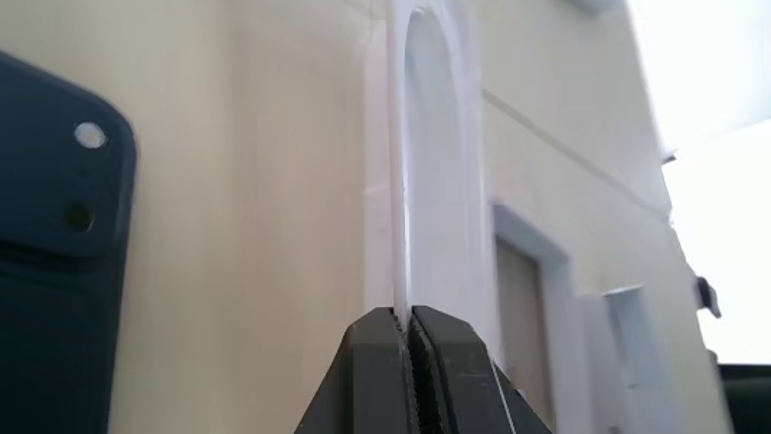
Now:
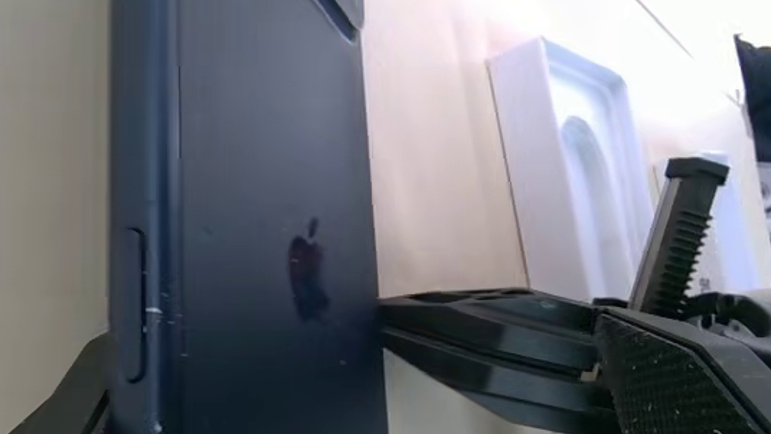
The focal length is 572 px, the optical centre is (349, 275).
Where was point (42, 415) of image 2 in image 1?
on the gripper
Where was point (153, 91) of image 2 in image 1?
out of view
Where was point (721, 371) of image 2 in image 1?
on the gripper
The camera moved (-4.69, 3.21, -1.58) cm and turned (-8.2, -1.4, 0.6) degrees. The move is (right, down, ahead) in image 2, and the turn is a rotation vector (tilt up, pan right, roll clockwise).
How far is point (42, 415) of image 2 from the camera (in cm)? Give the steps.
In image 1: it moves with the camera, so can't triangulate
Depth ≈ 6.7 cm
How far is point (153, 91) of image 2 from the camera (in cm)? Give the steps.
In image 1: out of view, so can't triangulate
Depth ≈ 6.8 cm
